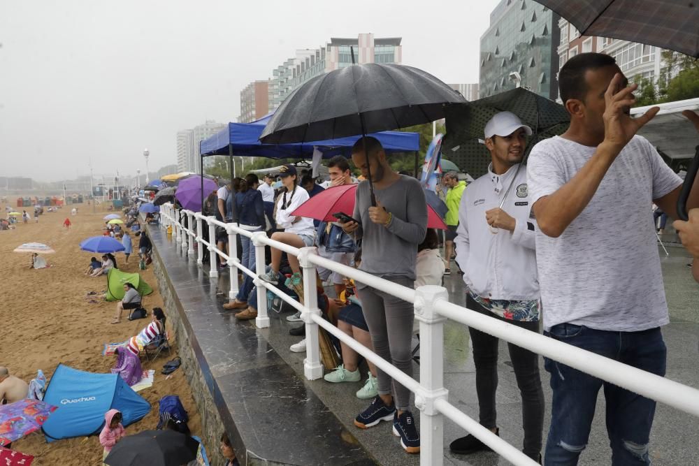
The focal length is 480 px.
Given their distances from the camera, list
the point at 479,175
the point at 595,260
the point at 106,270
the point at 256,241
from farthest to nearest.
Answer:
the point at 106,270 > the point at 256,241 > the point at 479,175 > the point at 595,260

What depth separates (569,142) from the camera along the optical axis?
1.60 metres

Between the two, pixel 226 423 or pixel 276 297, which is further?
pixel 276 297

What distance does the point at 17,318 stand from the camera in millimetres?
12414

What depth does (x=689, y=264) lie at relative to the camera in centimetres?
815

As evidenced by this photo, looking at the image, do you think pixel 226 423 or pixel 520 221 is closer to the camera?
pixel 520 221

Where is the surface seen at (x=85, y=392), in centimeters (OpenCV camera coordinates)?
(-341, 207, 621)

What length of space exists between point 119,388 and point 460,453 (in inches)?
204

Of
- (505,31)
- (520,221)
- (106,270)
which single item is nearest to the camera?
(520,221)

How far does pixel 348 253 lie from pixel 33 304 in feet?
42.8

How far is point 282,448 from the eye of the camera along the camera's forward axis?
8.85ft

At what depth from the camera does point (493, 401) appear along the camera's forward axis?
101 inches

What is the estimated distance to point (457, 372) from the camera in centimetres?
370

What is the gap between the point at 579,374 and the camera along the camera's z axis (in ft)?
5.13

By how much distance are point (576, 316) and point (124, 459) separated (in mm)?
3245

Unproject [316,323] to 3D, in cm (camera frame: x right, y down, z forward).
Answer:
(-24, 66, 351)

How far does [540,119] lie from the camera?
2.37m

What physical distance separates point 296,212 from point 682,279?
658 centimetres

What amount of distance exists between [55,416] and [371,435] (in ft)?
17.0

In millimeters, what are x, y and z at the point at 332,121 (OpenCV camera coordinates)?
(-121, -784, 3391)

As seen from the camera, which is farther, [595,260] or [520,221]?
[520,221]

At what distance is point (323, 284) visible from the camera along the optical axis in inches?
252

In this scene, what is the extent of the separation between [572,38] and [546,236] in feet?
159
